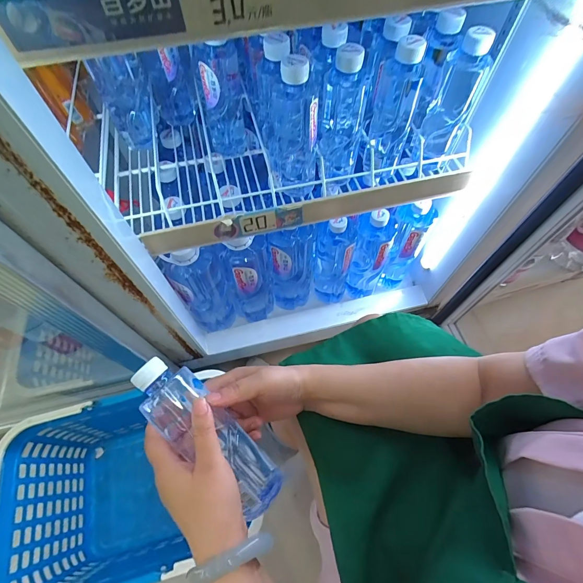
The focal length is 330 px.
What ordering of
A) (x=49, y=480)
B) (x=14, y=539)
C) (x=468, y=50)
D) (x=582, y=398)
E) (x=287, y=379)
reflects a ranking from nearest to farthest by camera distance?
(x=582, y=398) → (x=287, y=379) → (x=468, y=50) → (x=14, y=539) → (x=49, y=480)

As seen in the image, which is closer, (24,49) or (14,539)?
(24,49)

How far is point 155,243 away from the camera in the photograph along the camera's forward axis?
18.12 inches

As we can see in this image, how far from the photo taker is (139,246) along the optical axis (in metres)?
0.437

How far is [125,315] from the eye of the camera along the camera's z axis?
486 millimetres

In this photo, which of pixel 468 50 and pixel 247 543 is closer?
pixel 247 543

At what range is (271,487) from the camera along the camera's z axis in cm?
32.7

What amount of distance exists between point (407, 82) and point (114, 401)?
70.0 centimetres

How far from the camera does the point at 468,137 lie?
1.599 ft

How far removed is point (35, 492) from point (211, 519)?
0.600 metres

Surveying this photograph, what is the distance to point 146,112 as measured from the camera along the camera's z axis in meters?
0.566

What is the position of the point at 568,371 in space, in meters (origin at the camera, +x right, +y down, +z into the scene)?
(0.213, 0.062, 0.251)

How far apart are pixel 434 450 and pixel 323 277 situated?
1.362ft

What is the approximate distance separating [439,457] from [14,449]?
71.4 centimetres

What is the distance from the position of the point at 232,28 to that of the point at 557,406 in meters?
0.380

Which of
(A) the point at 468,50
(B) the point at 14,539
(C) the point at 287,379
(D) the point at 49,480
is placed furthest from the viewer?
(D) the point at 49,480

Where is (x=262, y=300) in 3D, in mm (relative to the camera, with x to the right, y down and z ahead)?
(-64, 19, 718)

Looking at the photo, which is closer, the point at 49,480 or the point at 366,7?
the point at 366,7

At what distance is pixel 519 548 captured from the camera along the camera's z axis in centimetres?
19.2

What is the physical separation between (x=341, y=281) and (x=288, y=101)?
403 millimetres

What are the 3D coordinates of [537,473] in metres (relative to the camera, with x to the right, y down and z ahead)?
(0.167, 0.124, 0.222)

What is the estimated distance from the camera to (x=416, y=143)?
530 millimetres

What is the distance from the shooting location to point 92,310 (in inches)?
16.21
